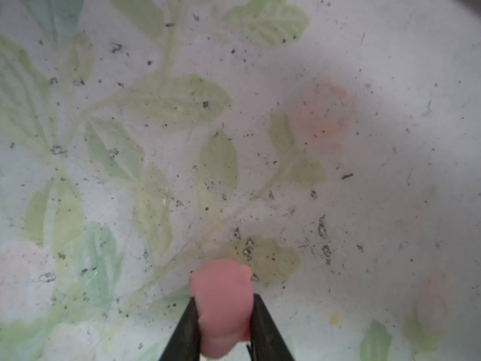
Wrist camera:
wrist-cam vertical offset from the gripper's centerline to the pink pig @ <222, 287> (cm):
1.7 up
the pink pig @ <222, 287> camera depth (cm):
8.3
